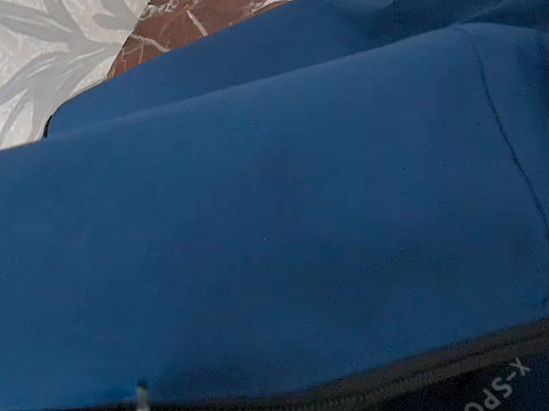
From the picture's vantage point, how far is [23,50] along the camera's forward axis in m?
0.527

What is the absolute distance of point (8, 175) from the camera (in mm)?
102

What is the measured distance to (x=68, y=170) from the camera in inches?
4.29

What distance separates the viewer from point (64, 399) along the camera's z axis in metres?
0.093

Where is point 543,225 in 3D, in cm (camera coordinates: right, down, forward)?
(7.9, 0.5, 17.8)

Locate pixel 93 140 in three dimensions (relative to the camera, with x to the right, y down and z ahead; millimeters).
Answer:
(-48, -16, 116)

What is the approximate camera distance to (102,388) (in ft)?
0.319

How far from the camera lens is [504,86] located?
7.61 inches

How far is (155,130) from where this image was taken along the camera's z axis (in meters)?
0.126

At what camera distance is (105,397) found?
0.097 m

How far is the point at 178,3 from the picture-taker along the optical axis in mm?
549

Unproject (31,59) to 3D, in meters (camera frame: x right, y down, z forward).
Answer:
(-0.316, -0.180, 0.540)
